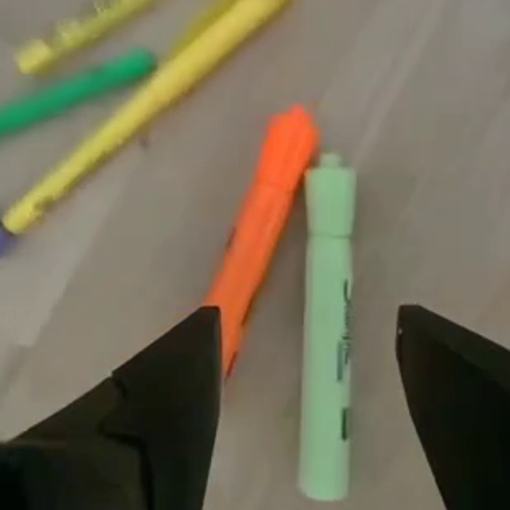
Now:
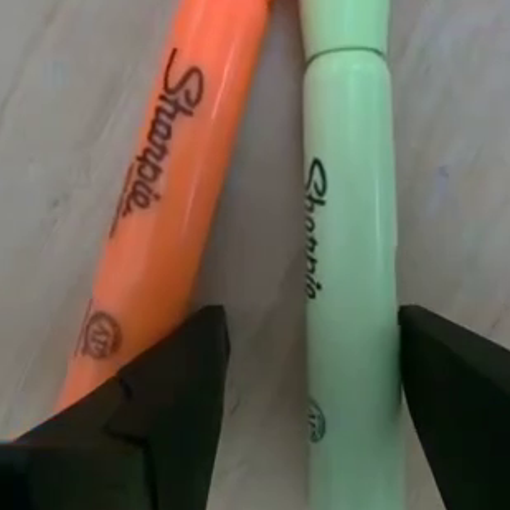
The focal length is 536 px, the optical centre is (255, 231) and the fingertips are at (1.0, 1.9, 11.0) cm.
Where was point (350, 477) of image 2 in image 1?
[320, 460]
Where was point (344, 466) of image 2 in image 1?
[316, 450]
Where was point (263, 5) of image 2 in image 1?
[288, 199]
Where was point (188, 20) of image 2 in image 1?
[244, 211]
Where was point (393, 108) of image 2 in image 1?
[353, 269]
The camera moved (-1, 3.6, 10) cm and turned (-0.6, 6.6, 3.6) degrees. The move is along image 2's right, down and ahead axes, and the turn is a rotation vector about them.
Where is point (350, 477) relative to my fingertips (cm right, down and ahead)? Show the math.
Match in image 1: (320, 460)
Lens distortion: small
Without the rotation = (320, 460) rotated by (0.6, -6.6, -3.6) degrees = (272, 449)
Shift in x = 272 - 350 = -78 px
Pixels from centre = 272 - 255 = 17 px
Depth = (focal length * move right - pixels from centre * move ahead) / shift = (536 * (-1) - 17 * 10) / (-78) = (-536 - 170) / (-78) = -706 / (-78) = 9.1 cm
Right of the camera = (x - centre x) * depth / focal length = (350 - 255) * 9.1 / 536 = 1.6 cm
Down from the camera = (y - centre y) * depth / focal length = (477 - 231) * 9.1 / 536 = 4.2 cm
From the fingertips = (right, down, depth) - fingertips = (1.6, 4.2, 9.1) - (1.0, 1.9, 11.0) = (0.6, 2.3, -1.9) cm
Would closing now pinch that exact spot? maybe
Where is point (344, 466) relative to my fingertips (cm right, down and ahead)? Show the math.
Match in image 1: (316, 450)
Lens distortion: small
Without the rotation = (316, 450) rotated by (0.6, -6.6, -3.6) degrees = (267, 440)
Shift in x = 267 - 344 = -77 px
Pixels from centre = 267 - 255 = 12 px
Depth = (focal length * move right - pixels from centre * move ahead) / shift = (536 * (-1) - 12 * 10) / (-77) = (-536 - 120) / (-77) = -656 / (-77) = 8.5 cm
Right of the camera = (x - centre x) * depth / focal length = (344 - 255) * 8.5 / 536 = 1.4 cm
Down from the camera = (y - centre y) * depth / focal length = (466 - 231) * 8.5 / 536 = 3.7 cm
From the fingertips = (right, down, depth) - fingertips = (1.4, 3.7, 8.5) - (1.0, 1.9, 11.0) = (0.4, 1.8, -2.5) cm
Would closing now pinch that exact spot? maybe
